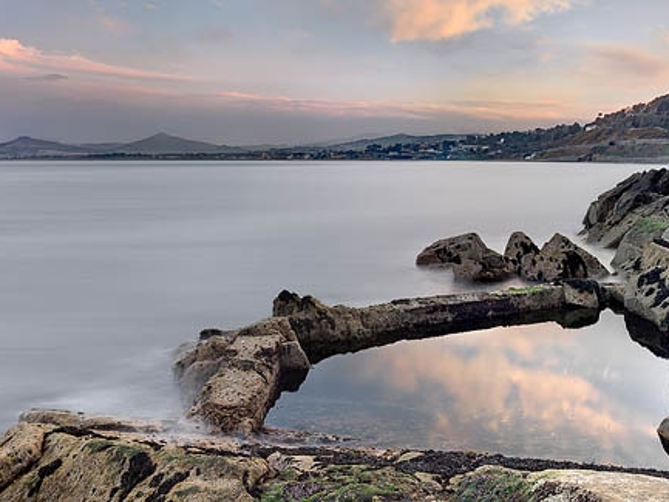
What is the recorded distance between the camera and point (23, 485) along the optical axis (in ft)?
23.4

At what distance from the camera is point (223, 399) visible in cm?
1132

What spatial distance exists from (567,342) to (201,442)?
12.2 m

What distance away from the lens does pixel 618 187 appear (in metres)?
43.2

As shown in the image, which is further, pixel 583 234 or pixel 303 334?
pixel 583 234

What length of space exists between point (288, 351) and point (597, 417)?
5.67 metres

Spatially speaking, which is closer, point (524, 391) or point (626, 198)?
point (524, 391)

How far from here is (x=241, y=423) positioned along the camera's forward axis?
11.0 metres

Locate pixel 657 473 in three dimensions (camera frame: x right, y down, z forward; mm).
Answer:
(2829, 1962, 6641)

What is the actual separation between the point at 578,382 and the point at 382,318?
16.2 ft

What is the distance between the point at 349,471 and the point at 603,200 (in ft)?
132

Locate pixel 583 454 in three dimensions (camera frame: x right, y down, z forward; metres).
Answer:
(3.68, 3.03, 11.36)

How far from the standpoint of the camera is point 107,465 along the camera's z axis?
654cm

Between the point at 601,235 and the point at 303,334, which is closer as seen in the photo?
the point at 303,334

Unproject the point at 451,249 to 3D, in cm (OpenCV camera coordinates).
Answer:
(426, -5, 2835)

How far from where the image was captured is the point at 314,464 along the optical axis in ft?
21.4

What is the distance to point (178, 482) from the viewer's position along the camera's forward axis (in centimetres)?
593

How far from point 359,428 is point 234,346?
8.86 ft

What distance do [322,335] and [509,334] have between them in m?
4.89

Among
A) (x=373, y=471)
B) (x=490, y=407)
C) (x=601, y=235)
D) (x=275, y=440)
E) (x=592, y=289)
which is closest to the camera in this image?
(x=373, y=471)

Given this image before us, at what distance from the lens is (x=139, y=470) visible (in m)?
6.32

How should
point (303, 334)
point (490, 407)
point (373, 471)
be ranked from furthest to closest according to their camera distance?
point (303, 334), point (490, 407), point (373, 471)

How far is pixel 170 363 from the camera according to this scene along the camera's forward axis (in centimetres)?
1695
